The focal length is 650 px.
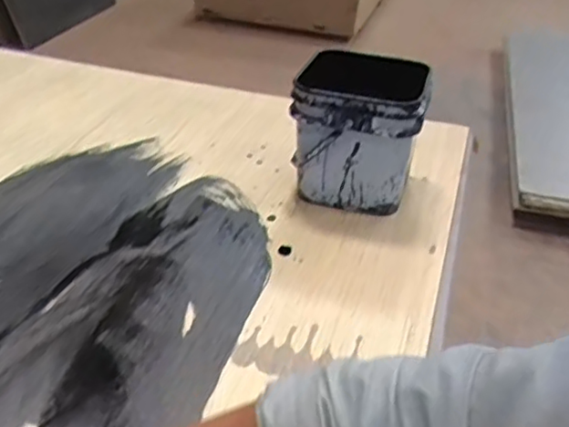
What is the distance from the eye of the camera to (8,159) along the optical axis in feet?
3.734

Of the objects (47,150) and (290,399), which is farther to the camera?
(47,150)

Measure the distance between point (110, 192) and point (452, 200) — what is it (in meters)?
0.565

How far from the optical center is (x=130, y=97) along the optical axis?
1.357m

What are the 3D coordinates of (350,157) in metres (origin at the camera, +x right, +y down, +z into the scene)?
(0.102, -0.087, 0.997)

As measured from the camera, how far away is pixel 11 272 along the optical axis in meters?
0.894

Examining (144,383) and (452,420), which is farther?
(144,383)

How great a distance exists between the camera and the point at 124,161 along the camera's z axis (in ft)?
3.745

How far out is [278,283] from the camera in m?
0.899

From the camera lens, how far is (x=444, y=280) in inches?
36.89

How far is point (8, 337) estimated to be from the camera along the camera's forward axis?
801 millimetres

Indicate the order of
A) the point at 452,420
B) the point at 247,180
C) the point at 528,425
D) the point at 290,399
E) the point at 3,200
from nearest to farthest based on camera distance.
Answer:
the point at 528,425
the point at 452,420
the point at 290,399
the point at 3,200
the point at 247,180

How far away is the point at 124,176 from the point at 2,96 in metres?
0.438

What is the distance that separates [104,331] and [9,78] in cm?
84.5

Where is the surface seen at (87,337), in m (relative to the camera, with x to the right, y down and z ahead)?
(-0.234, 0.147, 0.784)

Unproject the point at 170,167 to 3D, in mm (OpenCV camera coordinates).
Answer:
(-196, -80, 1137)

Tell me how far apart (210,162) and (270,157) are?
109mm

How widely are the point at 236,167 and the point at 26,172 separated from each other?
0.353m

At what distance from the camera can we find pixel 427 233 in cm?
103.5

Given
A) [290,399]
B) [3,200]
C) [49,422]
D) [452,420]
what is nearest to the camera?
[452,420]

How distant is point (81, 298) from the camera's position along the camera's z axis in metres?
0.866

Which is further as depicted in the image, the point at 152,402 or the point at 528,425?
the point at 152,402

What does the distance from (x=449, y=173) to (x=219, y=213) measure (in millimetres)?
414
